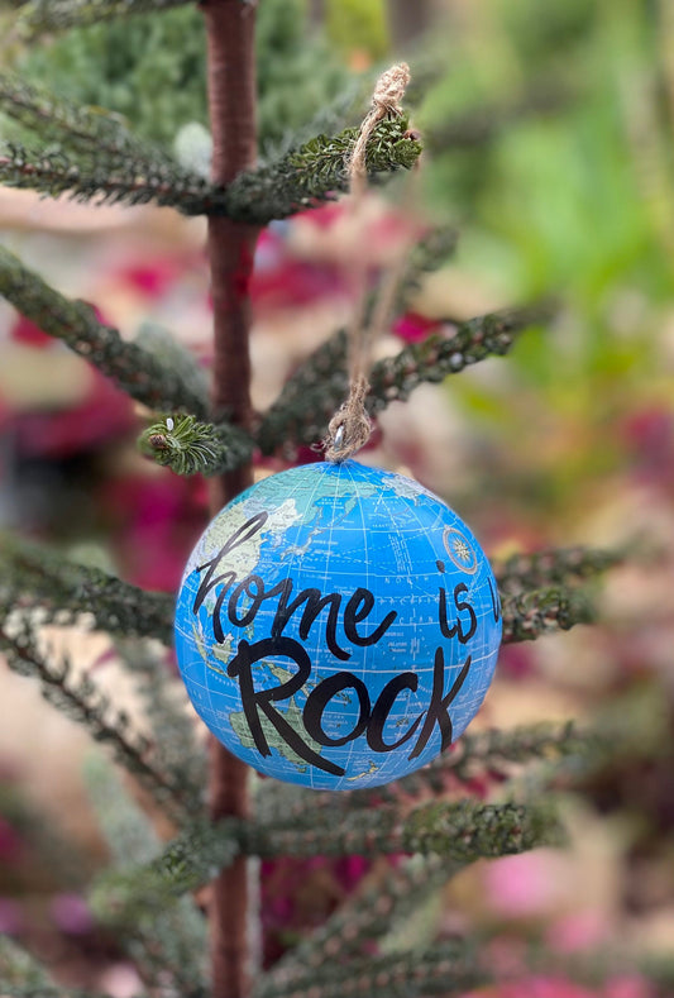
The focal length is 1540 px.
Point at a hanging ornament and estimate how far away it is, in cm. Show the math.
Location: (338, 595)
Endpoints: (323, 787), (393, 68)
Span in the image = sqrt((393 - 323)^2 + (787 - 68)^2) = 722 px
Real span: about 16.8 cm
Depth = focal length * real span / span in the image = 1540 * 16.8 / 722 = 35.8 cm
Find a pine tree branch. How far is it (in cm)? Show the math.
Location: (330, 837)
Endpoints: (99, 883), (550, 815)
Span in the image = sqrt((550 - 99)^2 + (883 - 815)^2) = 456 px
Real span: about 11.8 cm
Depth = focal length * real span / span in the image = 1540 * 11.8 / 456 = 39.9 cm
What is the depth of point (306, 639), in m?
0.350
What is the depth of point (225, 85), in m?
0.410
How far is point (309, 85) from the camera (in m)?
0.530
